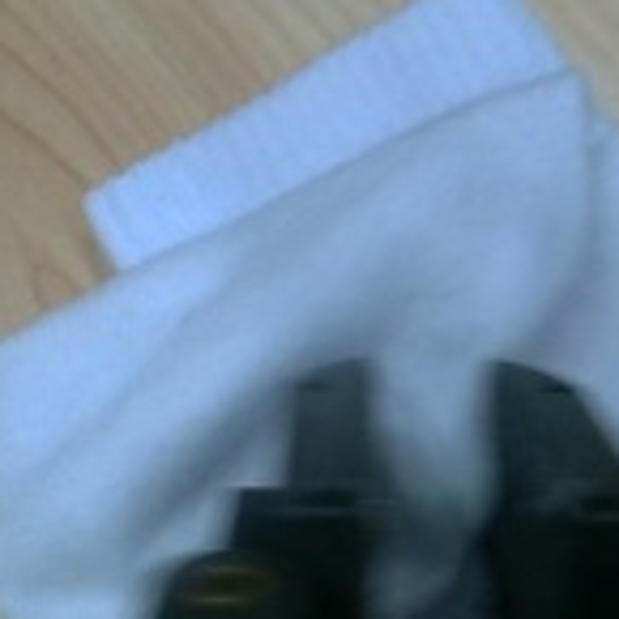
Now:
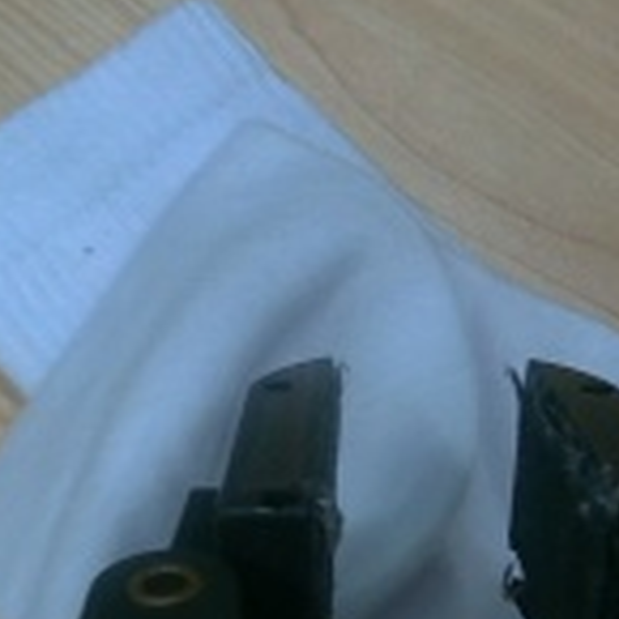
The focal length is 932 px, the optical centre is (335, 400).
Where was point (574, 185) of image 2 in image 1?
out of view
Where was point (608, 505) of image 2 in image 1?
on the gripper
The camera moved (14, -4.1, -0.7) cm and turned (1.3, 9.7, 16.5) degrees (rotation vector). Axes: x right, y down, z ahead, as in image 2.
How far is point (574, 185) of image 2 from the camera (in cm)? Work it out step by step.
Same point in image 1: out of view, so can't triangulate
Depth by eye ≈ 16.4 cm
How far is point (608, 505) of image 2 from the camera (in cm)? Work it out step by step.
Same point in image 1: it moves with the camera, so can't triangulate
Depth by eye ≈ 7.6 cm
